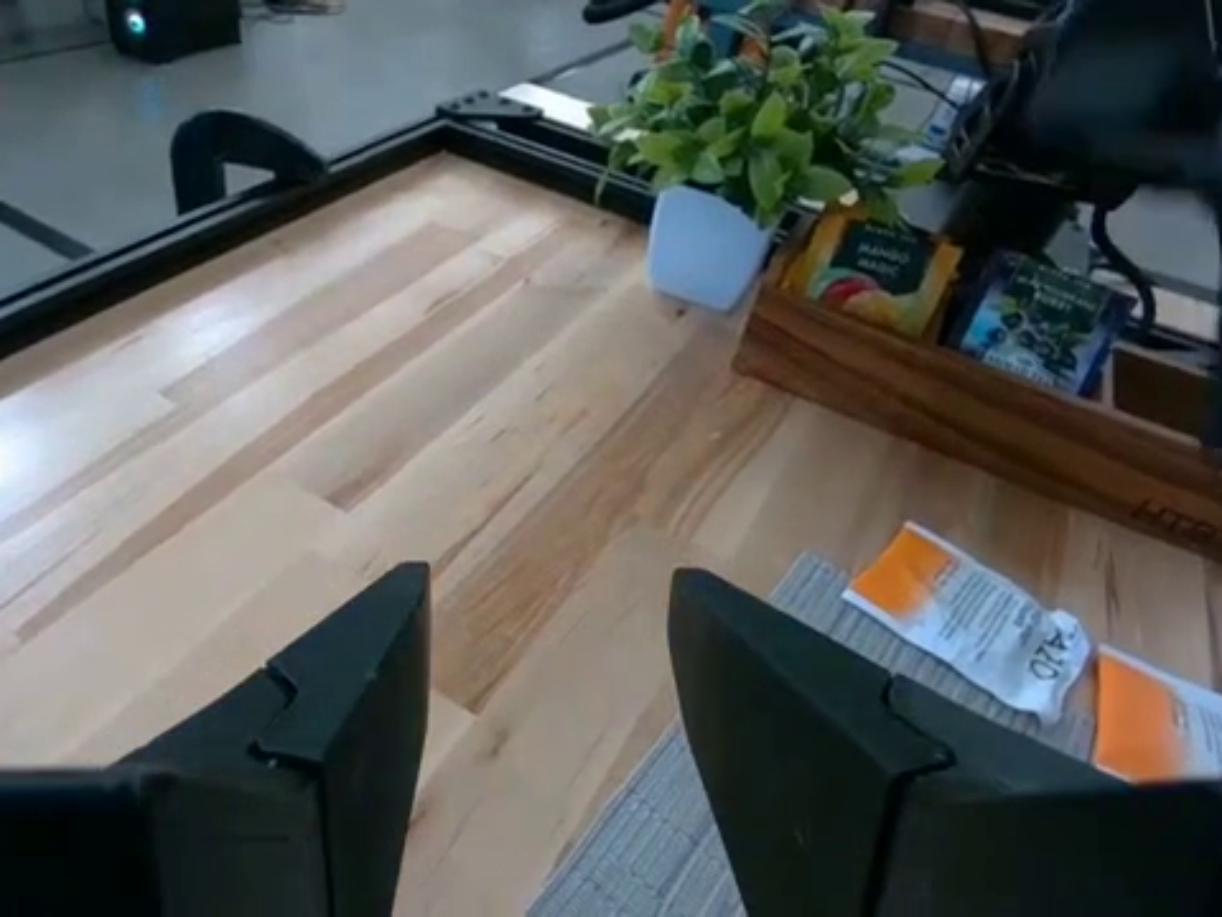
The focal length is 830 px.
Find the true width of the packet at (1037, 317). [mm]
Looks like 65 millimetres.

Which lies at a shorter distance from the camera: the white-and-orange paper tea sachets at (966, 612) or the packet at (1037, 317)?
The white-and-orange paper tea sachets.

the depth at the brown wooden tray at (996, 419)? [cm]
38.1 centimetres, roughly.

